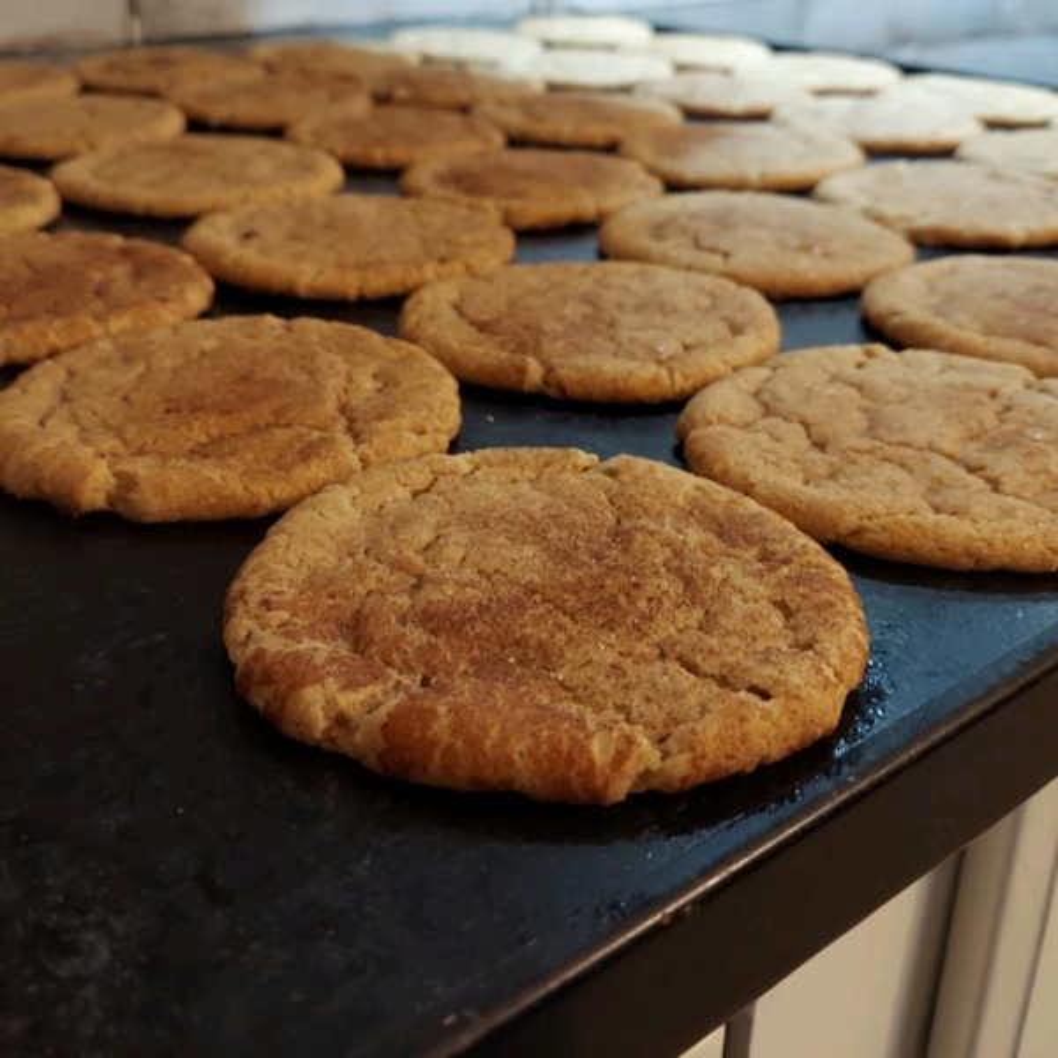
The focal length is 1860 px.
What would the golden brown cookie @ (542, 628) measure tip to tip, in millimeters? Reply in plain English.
93 mm end to end.
